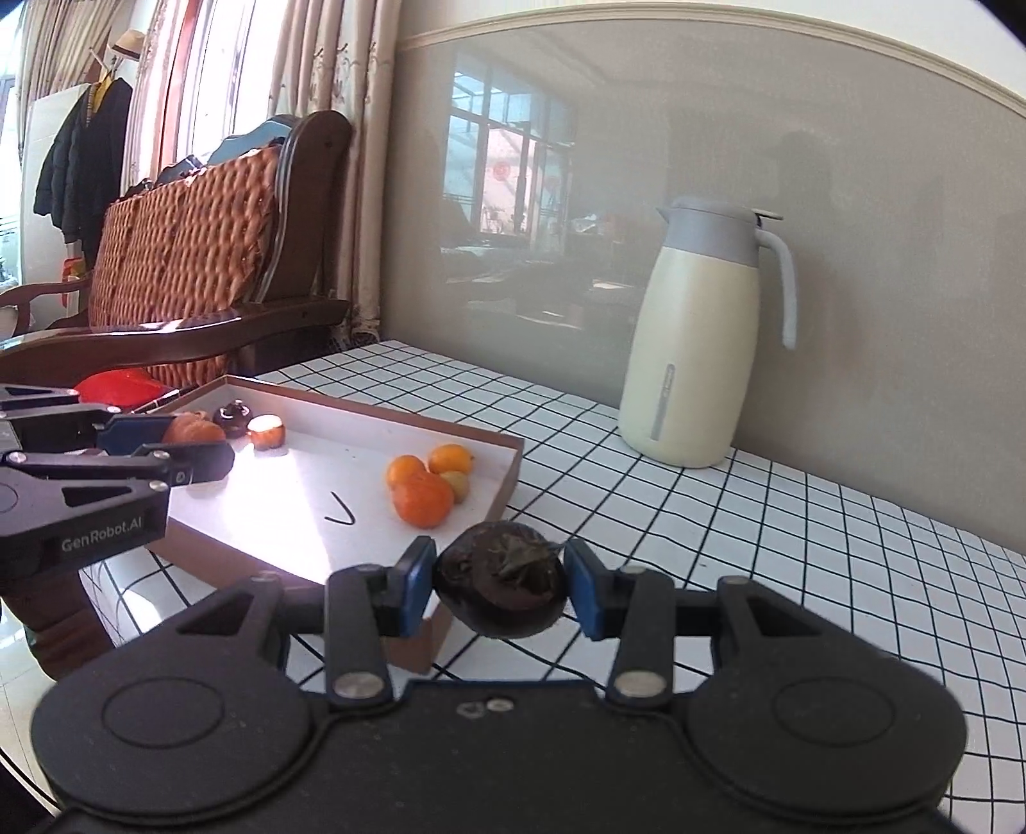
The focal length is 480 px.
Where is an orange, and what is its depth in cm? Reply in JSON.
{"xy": [422, 499], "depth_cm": 33.2}
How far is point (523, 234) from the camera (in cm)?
64.2
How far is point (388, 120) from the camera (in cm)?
69.3
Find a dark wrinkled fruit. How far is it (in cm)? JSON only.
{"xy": [500, 577], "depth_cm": 12.6}
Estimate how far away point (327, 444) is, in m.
0.44
